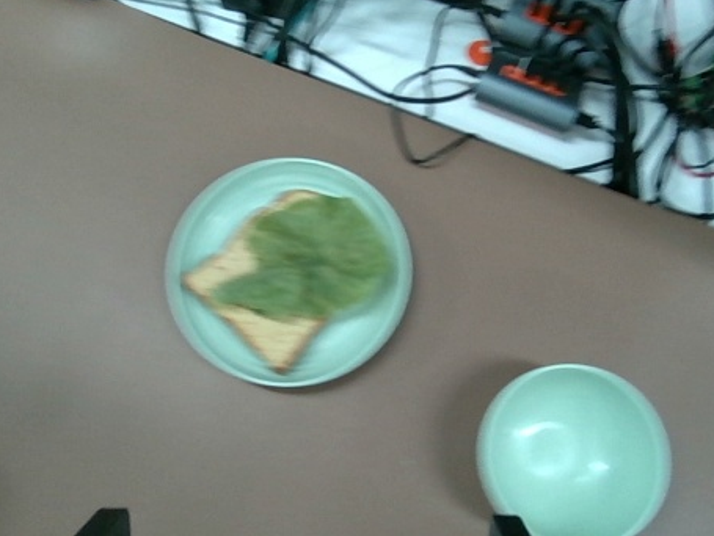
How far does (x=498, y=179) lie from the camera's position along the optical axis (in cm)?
55.9

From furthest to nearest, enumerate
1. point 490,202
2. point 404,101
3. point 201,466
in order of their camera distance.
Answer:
point 404,101, point 490,202, point 201,466

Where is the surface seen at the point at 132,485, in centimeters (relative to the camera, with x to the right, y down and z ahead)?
(-18.5, 17.9, 48.3)

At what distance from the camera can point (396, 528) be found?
473 mm

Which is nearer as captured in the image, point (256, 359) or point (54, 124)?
point (256, 359)

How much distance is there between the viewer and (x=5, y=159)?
0.567 metres

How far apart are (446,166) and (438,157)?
1.2 cm

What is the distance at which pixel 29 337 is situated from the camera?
51.9cm

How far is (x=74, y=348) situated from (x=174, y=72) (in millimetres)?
276

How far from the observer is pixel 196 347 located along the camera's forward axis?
0.500 metres

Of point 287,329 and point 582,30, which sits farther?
point 582,30

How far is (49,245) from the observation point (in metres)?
0.543

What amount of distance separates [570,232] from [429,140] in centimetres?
15.2

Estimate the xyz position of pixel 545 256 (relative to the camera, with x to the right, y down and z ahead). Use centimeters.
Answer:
(16.5, -1.0, 53.8)

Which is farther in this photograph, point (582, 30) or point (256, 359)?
point (582, 30)

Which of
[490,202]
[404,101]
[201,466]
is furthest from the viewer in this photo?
[404,101]

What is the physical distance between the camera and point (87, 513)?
1.564 feet

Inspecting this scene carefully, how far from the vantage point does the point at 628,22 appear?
1.997 feet

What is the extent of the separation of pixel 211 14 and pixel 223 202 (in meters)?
0.208

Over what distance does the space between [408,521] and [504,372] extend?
0.479ft

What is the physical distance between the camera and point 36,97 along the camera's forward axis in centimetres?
58.6

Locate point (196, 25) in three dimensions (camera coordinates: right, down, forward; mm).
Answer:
(-158, -237, 614)

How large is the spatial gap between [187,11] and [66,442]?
42.5cm
